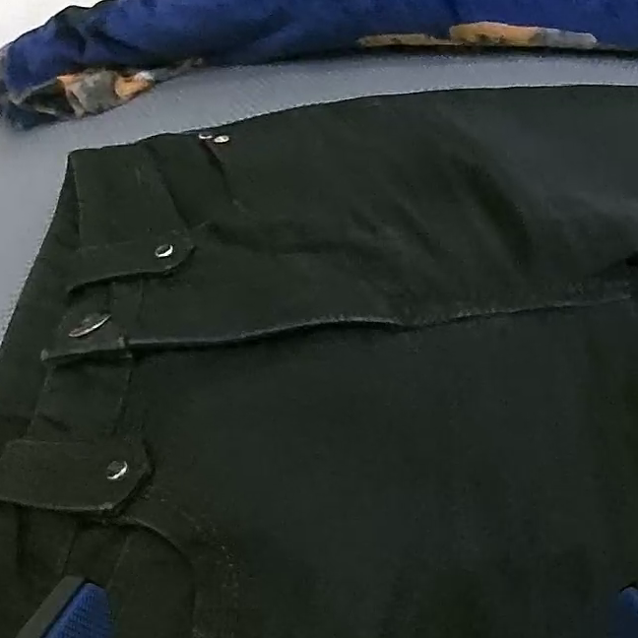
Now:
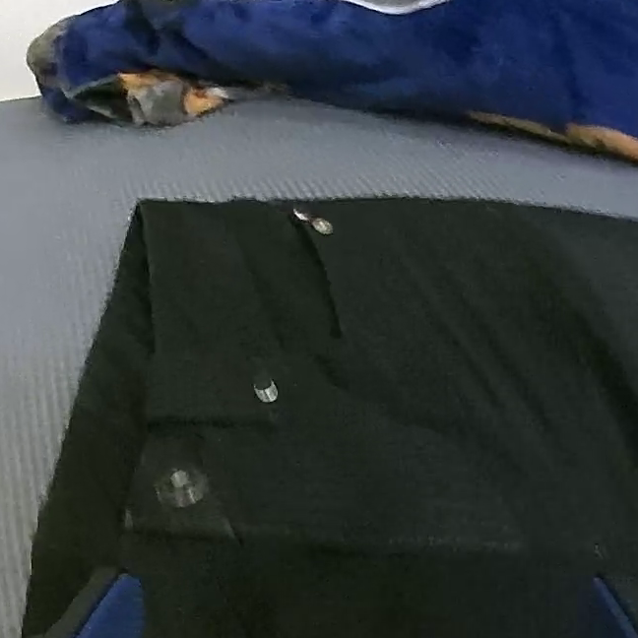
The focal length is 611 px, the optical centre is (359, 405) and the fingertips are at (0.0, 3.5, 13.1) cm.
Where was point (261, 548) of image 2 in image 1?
[159, 368]
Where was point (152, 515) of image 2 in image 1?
[63, 347]
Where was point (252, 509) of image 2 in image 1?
[146, 329]
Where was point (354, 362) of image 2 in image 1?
[248, 224]
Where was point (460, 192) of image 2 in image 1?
[349, 96]
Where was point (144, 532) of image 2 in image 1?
[56, 361]
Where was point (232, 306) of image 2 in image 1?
[143, 205]
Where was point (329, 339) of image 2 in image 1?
[225, 211]
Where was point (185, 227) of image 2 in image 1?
[107, 163]
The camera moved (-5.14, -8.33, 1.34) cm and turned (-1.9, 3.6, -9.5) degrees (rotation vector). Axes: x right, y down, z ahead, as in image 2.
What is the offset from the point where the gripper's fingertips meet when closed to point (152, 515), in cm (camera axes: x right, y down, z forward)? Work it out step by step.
Same point in image 1: (63, 347)
Lens distortion: noticeable, but triangulation still works here
Corrected for the turn = (63, 347) rotated by (1.9, -3.6, 9.5) degrees = (29, 271)
Parallax in y = 271 - 515 = -244 px
Pixels from centre = 271 - 405 = -134 px
Depth = (focal length · move down - pixels from centre · move ahead) / parallax = (611 · (-8.33) - (-134) · 1.34) / (-244) = (-5089.63 - (-179.56)) / (-244) = -4910.07 / (-244) = 20.1 cm
Right of the camera ≈ -7.2 cm
Down from the camera ≈ 3.8 cm
Offset = (right, down, depth) - fingertips = (-7.2, 3.8, 20.1) - (0.0, 3.5, 13.1) = (-7.2, 0.3, 7.0) cm
Is that point where the fingertips would close? no
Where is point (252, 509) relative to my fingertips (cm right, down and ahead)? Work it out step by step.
Same point in image 1: (146, 329)
Lens distortion: small
Corrected for the turn = (146, 329) rotated by (1.9, -3.6, 9.5) degrees = (119, 268)
Parallax in y = 268 - 509 = -241 px
Pixels from centre = 268 - 405 = -137 px
Depth = (focal length · move down - pixels from centre · move ahead) / parallax = (611 · (-8.33) - (-137) · 1.34) / (-241) = (-5089.63 - (-183.58)) / (-241) = -4906.05 / (-241) = 20.4 cm
Right of the camera = (x - centre x) · depth / focal length = (252 - 359) · 20.4 / 611 = -3.6 cm
Down from the camera = (y - centre y) · depth / focal length = (509 - 405) · 20.4 / 611 = 3.5 cm
Offset = (right, down, depth) - fingertips = (-3.6, 3.5, 20.4) - (0.0, 3.5, 13.1) = (-3.6, 0.0, 7.3) cm
Is that point where the fingertips would close? no
